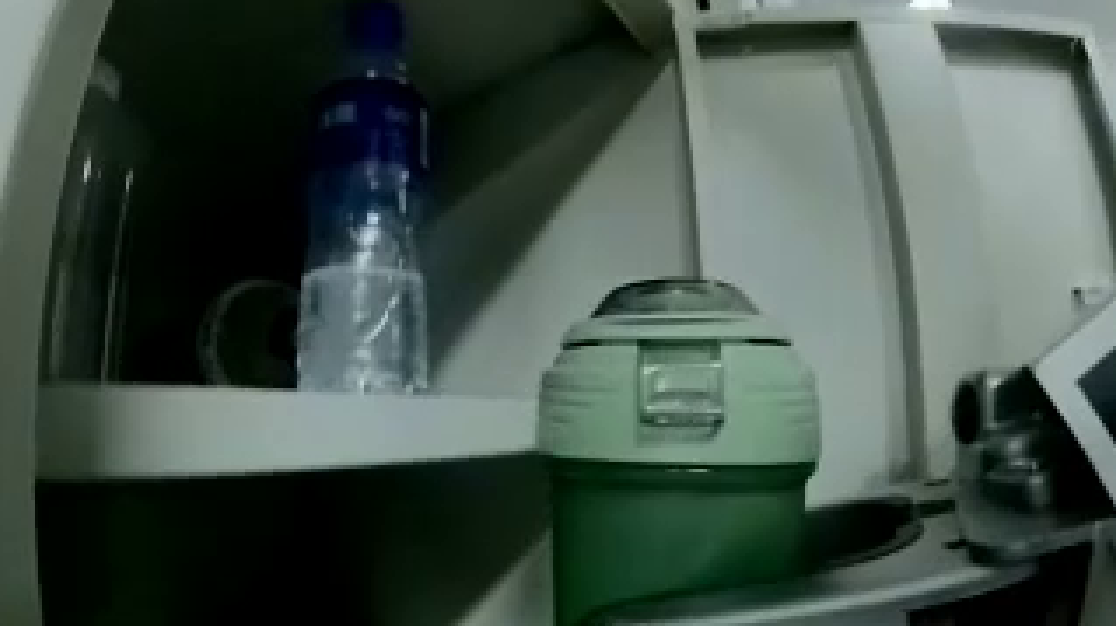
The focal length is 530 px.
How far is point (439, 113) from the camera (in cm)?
38.0
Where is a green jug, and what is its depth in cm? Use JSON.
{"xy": [680, 428], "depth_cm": 12.2}
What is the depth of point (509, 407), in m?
0.205
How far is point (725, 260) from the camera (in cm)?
24.6
